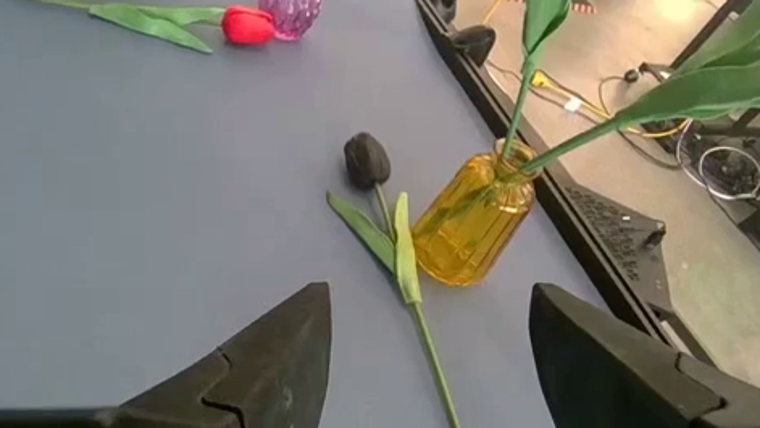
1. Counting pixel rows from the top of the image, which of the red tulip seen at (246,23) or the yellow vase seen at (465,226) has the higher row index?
the yellow vase
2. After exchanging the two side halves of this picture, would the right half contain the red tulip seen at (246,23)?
yes
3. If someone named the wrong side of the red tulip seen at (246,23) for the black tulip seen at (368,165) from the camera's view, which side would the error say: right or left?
left
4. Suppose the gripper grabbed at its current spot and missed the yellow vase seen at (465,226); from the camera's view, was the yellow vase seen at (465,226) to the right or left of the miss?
right
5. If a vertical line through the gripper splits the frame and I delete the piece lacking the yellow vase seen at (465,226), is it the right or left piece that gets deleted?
left
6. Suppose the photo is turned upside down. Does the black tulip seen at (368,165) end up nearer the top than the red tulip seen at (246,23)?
yes
